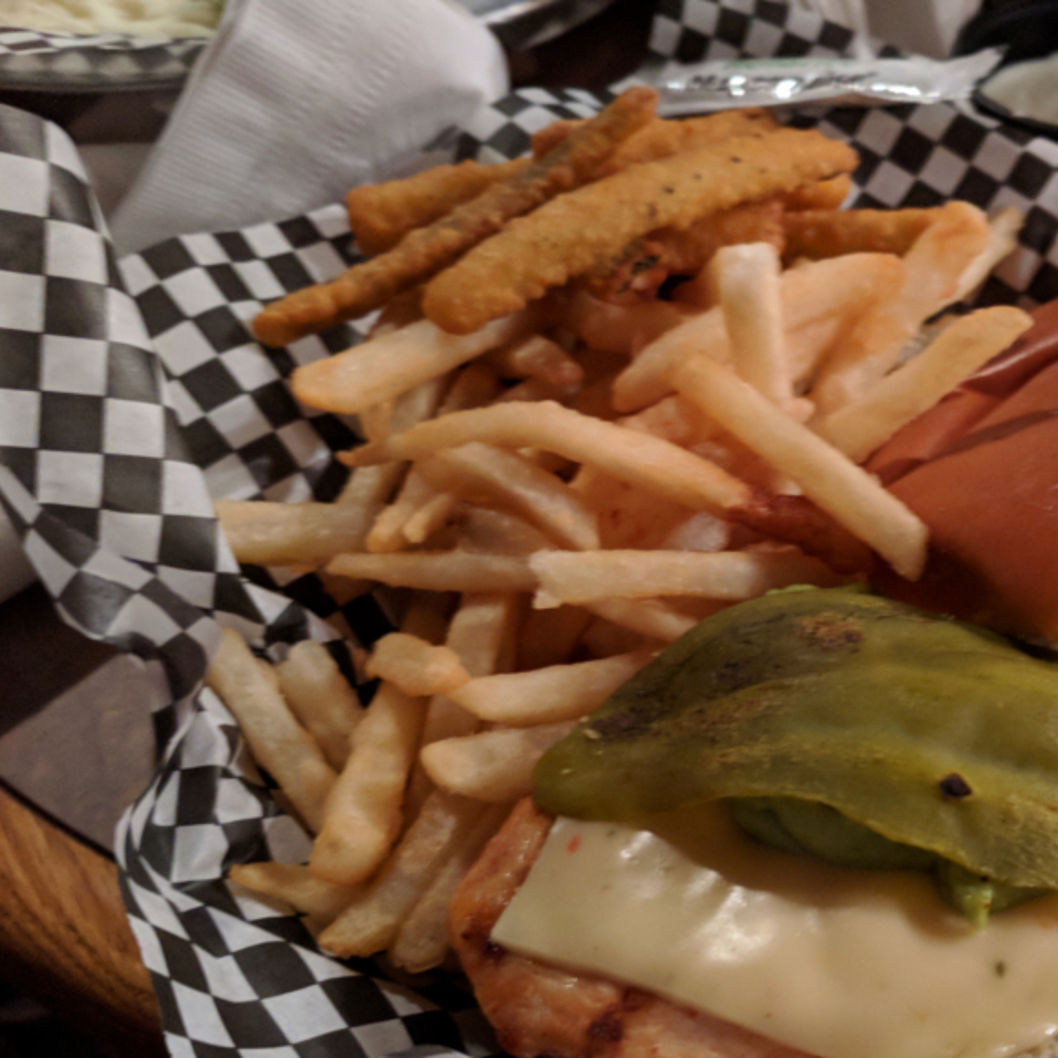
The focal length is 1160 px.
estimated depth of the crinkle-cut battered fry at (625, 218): 20.9 cm
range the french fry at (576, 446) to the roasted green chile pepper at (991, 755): 7.9 cm
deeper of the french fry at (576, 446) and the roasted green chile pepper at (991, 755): the french fry
